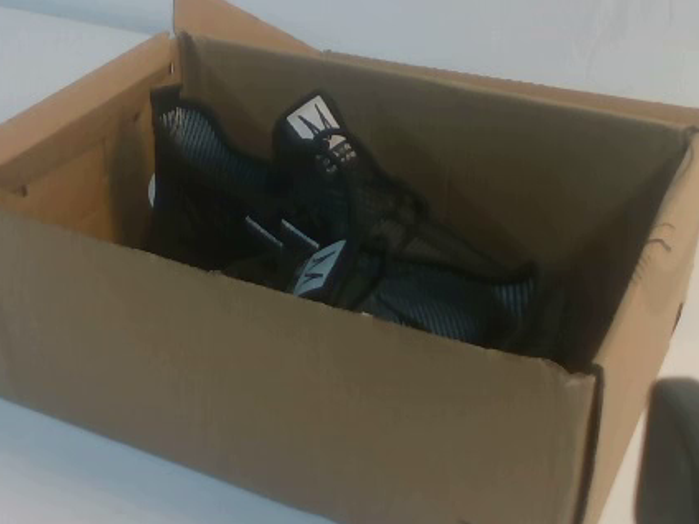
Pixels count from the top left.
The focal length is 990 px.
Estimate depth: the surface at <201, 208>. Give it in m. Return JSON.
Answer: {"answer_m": 0.556}
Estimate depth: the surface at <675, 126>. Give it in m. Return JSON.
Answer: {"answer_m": 0.491}
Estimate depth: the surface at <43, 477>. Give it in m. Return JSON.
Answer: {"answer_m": 0.473}
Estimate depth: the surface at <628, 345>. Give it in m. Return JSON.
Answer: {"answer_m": 0.379}
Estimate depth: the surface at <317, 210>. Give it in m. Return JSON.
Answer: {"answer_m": 0.525}
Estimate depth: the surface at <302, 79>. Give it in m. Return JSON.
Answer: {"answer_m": 0.577}
